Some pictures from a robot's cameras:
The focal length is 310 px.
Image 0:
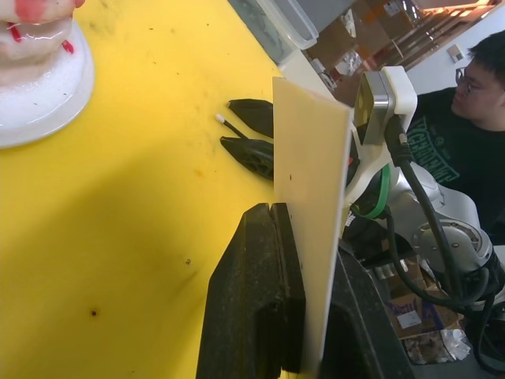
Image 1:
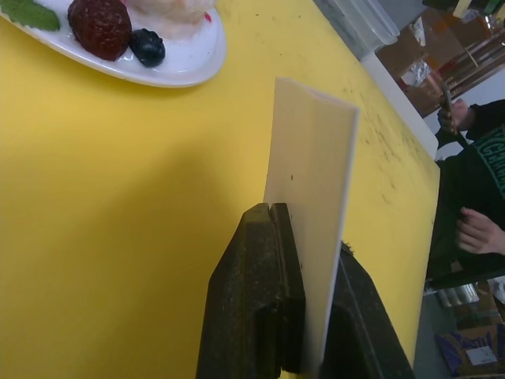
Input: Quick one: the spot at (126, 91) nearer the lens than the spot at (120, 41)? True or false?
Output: false
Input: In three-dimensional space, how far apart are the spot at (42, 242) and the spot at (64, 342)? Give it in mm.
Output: ~26mm
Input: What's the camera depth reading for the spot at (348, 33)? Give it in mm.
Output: ~409mm
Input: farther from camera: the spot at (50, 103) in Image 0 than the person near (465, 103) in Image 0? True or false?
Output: false
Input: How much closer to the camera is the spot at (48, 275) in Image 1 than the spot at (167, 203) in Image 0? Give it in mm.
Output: 85mm
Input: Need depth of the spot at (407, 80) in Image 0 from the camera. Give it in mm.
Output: ~192mm
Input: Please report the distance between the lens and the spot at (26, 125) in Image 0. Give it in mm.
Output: ~115mm
